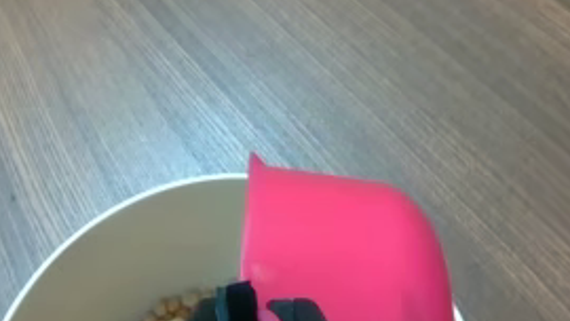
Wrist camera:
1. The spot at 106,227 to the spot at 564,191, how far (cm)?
My estimate is 25.4 centimeters.
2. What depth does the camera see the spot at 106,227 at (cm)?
27.7 centimeters from the camera.
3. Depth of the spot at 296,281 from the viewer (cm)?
I'd say 11.8 centimeters.
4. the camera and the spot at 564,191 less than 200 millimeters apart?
no
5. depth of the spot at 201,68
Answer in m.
0.464 meters, roughly.
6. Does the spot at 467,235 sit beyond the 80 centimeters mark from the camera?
no
